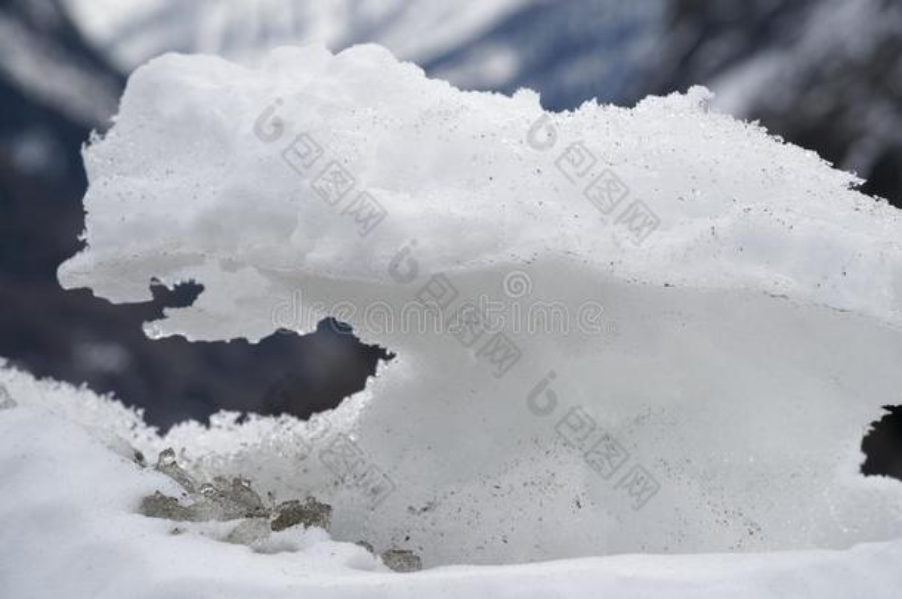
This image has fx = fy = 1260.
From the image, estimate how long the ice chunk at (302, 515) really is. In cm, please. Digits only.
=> 3.2
